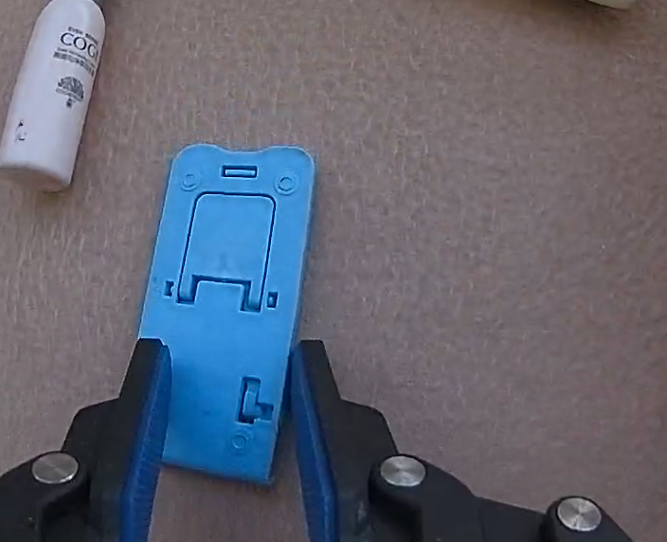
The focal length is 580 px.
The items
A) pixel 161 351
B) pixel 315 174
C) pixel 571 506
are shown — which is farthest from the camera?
pixel 315 174

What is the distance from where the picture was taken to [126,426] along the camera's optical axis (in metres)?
0.09

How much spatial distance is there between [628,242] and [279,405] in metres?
0.09

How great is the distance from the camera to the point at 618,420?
0.12 m

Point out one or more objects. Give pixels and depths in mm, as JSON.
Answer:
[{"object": "flat blue phone stand", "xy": [233, 255], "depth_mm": 130}, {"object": "pink mat", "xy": [461, 216], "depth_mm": 134}, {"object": "small pink bottle", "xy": [60, 84], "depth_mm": 130}]

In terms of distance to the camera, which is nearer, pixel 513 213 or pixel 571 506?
pixel 571 506

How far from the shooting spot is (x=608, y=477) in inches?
4.73

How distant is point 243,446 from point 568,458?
0.07 meters

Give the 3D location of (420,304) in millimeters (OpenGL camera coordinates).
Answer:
(20, -8, -131)

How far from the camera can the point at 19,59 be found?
0.15m

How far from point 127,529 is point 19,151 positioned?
0.10 m

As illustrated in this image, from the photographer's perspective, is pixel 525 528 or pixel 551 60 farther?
pixel 551 60

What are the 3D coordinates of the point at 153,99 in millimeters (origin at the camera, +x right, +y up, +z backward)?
(-47, 45, -145)

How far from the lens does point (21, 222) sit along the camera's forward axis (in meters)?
0.14

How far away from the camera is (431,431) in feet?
0.41

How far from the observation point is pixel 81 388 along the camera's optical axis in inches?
5.17

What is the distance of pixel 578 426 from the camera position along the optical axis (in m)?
0.12
